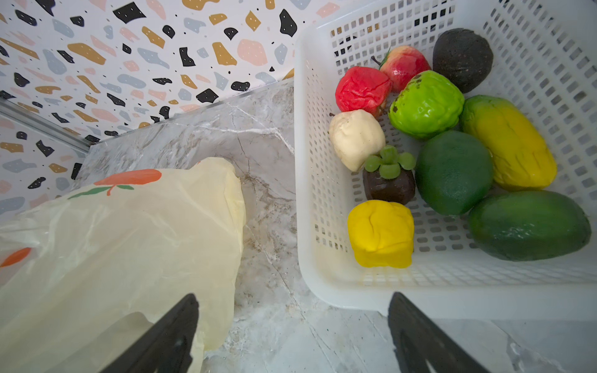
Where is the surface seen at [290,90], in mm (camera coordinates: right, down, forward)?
(-7, -180, 428)

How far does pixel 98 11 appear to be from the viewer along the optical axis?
14.87 inches

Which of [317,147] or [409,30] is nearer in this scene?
[317,147]

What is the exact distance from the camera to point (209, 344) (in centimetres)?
23.9

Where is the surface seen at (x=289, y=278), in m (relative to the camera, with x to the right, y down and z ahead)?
(-0.007, 0.120, 0.285)

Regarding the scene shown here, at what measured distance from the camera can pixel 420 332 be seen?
7.2cm

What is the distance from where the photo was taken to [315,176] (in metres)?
0.230

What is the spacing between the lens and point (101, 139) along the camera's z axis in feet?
2.297

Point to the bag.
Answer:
(129, 241)

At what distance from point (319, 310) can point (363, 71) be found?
295 millimetres

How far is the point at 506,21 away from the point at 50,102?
96.3 centimetres

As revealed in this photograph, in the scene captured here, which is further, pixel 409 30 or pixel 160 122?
pixel 160 122

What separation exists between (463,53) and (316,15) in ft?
0.802

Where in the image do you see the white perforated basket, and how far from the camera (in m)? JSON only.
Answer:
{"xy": [303, 162], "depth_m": 0.221}

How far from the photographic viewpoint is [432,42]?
30.8cm

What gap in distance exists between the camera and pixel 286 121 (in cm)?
40.0

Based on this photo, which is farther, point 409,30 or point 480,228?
point 409,30

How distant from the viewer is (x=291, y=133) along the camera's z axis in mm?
383

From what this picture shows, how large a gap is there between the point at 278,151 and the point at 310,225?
211 mm
